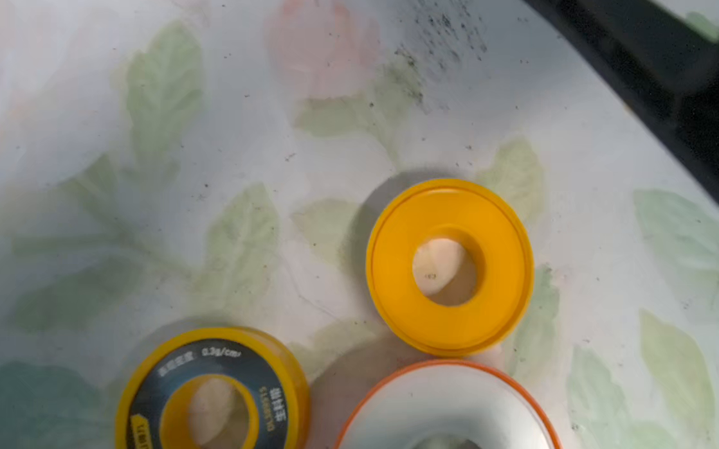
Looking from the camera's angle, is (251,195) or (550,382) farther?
(251,195)

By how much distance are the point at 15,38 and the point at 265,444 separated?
0.17 meters

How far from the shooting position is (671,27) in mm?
59

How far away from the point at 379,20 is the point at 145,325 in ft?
0.45

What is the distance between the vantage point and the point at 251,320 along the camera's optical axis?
0.15 metres

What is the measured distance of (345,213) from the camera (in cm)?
16.1

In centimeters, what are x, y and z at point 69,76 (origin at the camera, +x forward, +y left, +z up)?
(17.6, 10.4, 5.0)

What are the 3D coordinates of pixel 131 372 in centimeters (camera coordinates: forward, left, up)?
(15.3, 7.5, -4.7)

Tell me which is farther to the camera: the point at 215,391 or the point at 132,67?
the point at 132,67

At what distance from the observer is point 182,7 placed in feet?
0.59

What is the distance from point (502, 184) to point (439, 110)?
0.119ft

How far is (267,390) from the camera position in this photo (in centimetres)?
13.2

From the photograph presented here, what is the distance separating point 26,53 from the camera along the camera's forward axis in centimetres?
17.9

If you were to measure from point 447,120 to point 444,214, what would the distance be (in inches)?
1.66

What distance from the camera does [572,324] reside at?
0.484ft

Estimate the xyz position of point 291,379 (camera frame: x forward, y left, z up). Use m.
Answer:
(0.133, 0.020, -0.045)

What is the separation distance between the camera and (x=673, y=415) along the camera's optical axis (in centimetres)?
13.8

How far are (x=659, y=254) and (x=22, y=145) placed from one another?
0.23 meters

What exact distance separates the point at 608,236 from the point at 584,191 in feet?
0.06

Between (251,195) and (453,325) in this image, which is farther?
(251,195)

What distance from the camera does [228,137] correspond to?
6.64 inches
